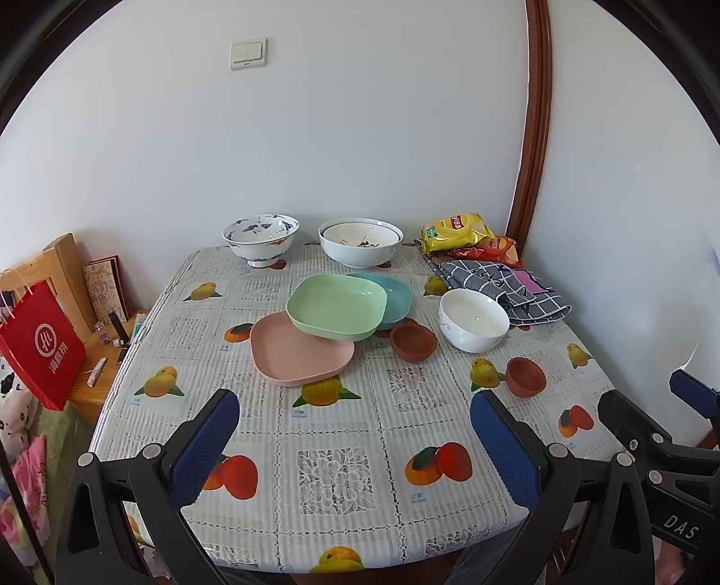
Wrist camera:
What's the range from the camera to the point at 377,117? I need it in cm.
56.6 cm
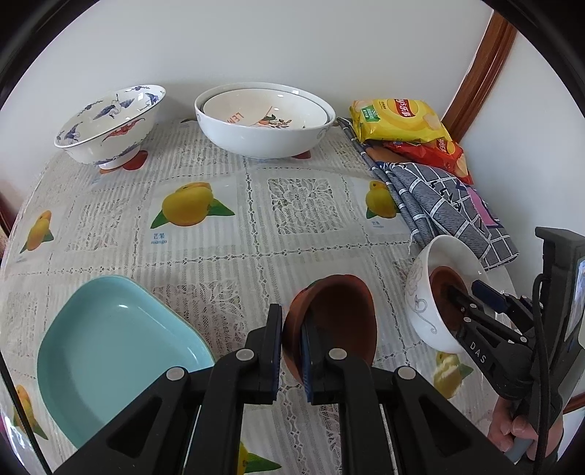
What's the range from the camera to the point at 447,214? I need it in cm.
22.1 cm
